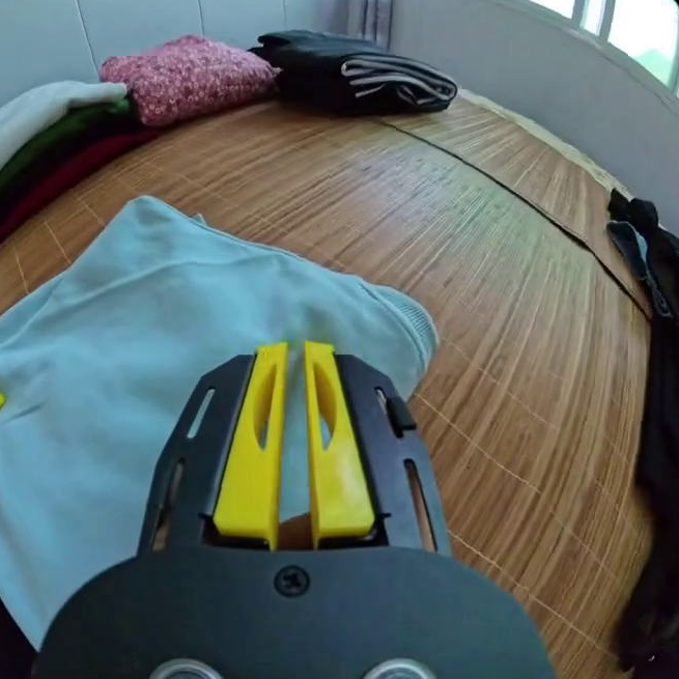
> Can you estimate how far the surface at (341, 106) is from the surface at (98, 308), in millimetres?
about 536 millimetres
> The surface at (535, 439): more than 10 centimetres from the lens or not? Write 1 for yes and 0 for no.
1
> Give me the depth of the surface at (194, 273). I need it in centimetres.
about 18.3 centimetres
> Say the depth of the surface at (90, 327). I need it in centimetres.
about 15.7 centimetres
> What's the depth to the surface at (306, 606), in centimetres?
about 3.7 centimetres
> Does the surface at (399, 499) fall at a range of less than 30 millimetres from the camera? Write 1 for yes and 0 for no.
0
